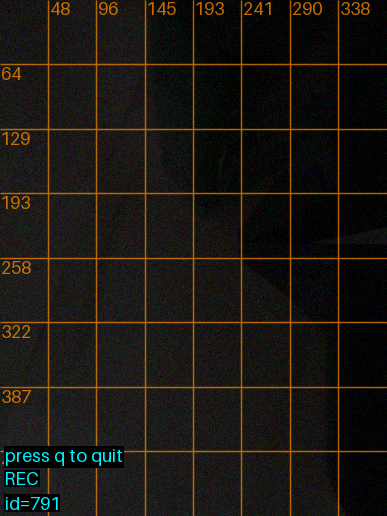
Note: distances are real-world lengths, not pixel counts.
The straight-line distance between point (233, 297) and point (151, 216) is 0.053m.
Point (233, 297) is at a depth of 0.157m.
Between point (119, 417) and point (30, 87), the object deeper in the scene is point (30, 87).
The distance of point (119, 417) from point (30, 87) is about 0.160m.
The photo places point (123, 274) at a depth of 0.156m.
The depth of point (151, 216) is 0.162m.
